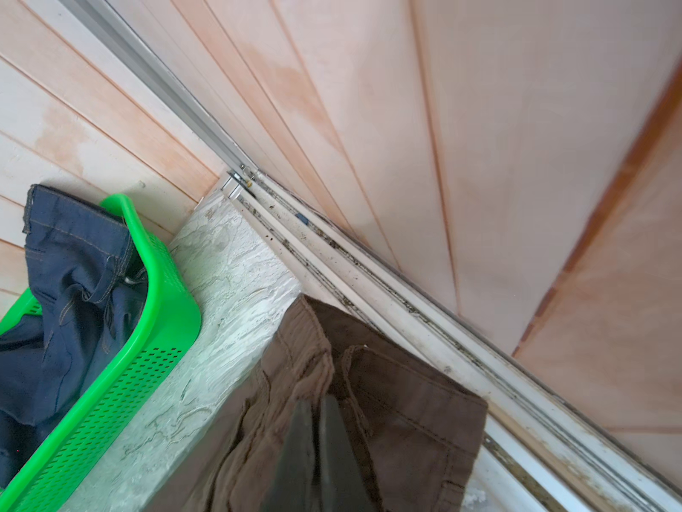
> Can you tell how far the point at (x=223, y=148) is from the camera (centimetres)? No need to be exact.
43 cm.
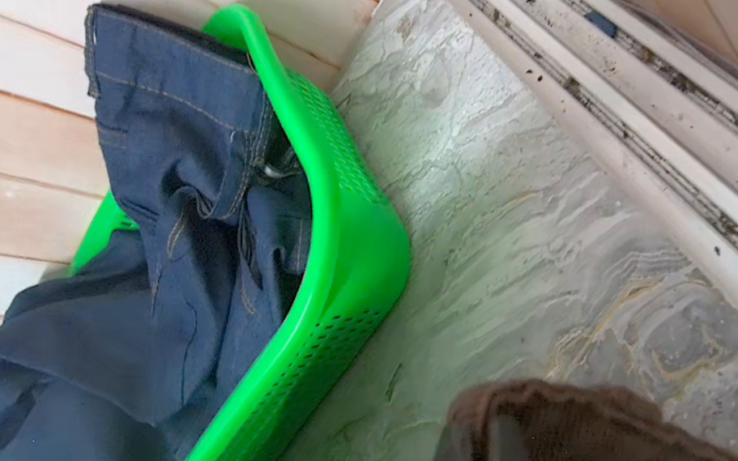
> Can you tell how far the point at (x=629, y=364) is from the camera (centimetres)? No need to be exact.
24 cm.
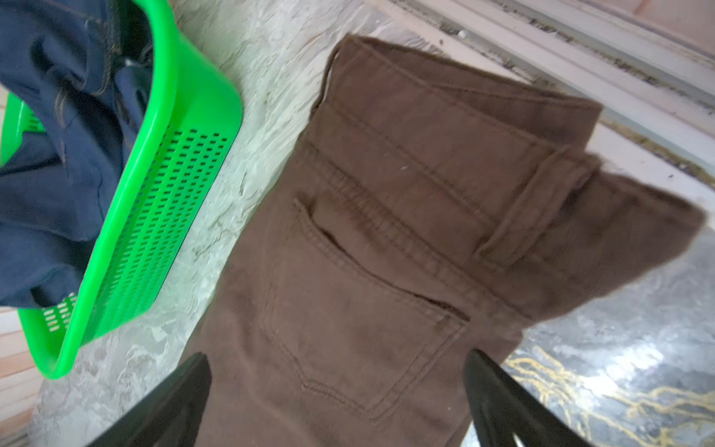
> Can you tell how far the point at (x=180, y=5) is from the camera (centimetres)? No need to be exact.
28 cm.
